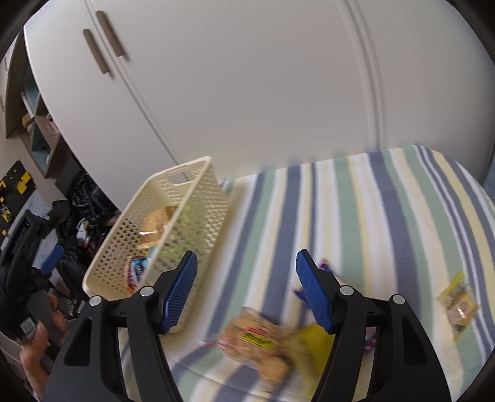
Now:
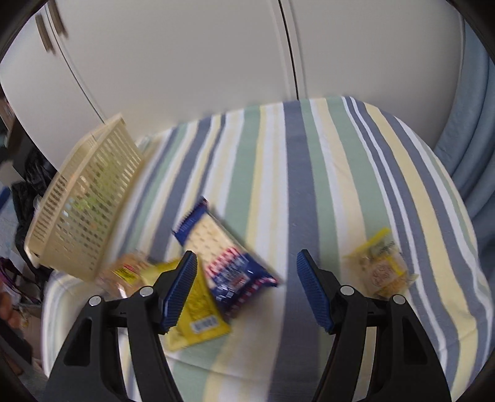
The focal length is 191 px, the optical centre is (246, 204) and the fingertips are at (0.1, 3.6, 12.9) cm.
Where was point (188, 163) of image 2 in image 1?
[289, 216]
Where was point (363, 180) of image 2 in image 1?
[443, 232]
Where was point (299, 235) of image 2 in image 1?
[405, 286]
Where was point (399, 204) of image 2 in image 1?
[468, 249]
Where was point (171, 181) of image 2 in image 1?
[274, 235]
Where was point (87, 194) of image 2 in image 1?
[174, 242]
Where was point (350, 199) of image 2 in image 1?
[437, 250]
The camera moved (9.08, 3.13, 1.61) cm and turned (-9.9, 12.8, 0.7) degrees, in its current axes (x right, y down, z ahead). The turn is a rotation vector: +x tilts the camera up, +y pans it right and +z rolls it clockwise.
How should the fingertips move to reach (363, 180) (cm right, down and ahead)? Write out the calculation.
Same point in image 1: (443, 232)
Lens distortion: too large to triangulate
Depth ~ 19.0 cm
Right of the camera ~ 13.5 cm
Down from the camera ~ -2.7 cm
From the fingertips = (right, down, depth) - fingertips = (13.5, -2.7, 19.0) - (0.1, 3.6, 12.9) = (13.4, -6.3, 6.1) cm
Between the fingers? no
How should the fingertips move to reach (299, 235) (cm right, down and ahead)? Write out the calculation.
Same point in image 1: (405, 286)
Lens distortion: too large to triangulate
Depth ~ 17.6 cm
Right of the camera ~ 5.0 cm
Down from the camera ~ 3.0 cm
From the fingertips = (right, down, depth) - fingertips = (5.0, 3.0, 17.6) - (0.1, 3.6, 12.9) = (4.9, -0.6, 4.7) cm
Between the fingers? no
